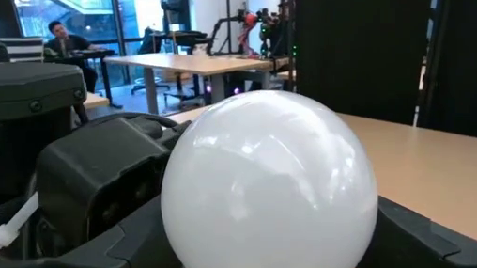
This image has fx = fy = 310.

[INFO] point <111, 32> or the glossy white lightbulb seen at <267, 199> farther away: point <111, 32>
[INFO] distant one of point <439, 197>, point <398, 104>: point <398, 104>
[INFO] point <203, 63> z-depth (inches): 114.8
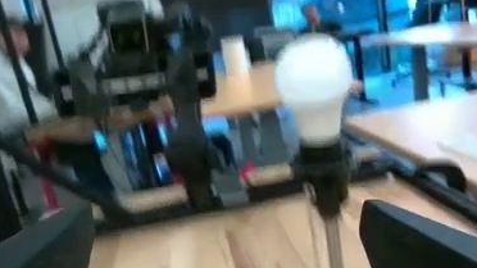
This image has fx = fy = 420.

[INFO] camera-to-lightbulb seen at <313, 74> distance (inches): 12.1
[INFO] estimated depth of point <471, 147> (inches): 34.9
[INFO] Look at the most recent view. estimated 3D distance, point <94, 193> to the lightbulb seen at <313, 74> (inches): 22.1
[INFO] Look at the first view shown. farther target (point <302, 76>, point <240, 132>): point <302, 76>
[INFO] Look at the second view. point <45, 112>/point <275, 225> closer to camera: point <275, 225>
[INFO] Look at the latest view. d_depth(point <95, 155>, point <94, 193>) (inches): 68.5
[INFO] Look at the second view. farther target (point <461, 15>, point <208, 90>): point <461, 15>
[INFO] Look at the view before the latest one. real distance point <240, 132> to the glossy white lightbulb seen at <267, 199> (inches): 0.7
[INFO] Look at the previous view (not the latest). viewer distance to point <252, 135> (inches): 2.8
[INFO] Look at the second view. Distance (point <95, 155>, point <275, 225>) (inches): 79.1
